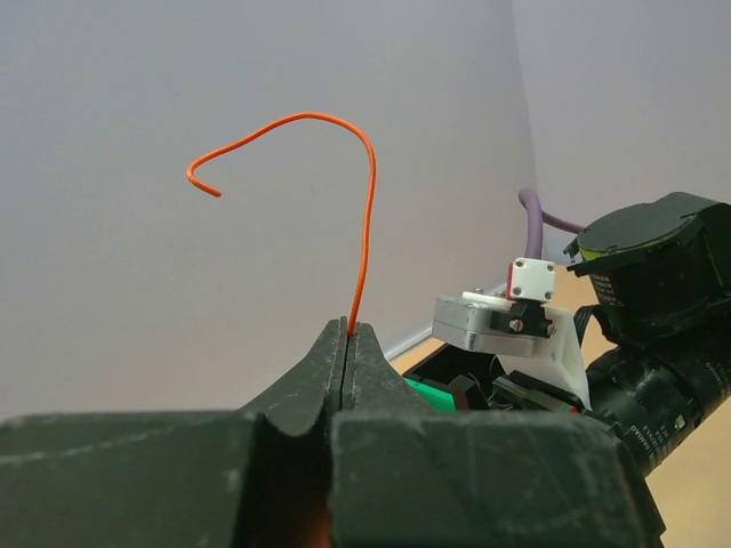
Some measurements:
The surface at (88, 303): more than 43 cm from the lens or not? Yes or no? Yes
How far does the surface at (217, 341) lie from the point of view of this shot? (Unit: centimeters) About 65.9 cm
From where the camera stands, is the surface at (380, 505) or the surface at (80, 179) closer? The surface at (380, 505)
